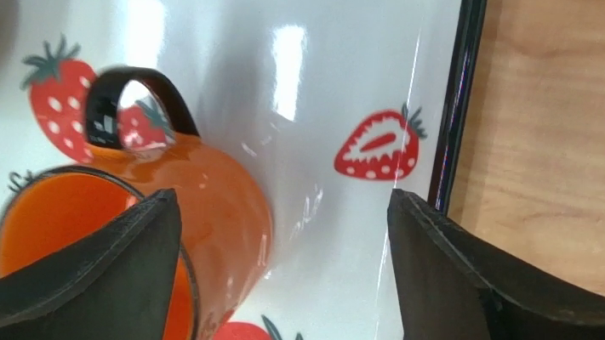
### Answer right or left: which side of the gripper is the tray at [436, 2] on in the image?
right

### Based on the image, should the gripper go right or left to steer clear of the cup at [219, 207]?
right

### Does 2 centimeters of forward motion overshoot the cup at [219, 207], in terms of where the gripper's fingertips end up?
no

### Regarding the picture, is the tray at [436, 2] down or up from the cup at [219, 207]?
up

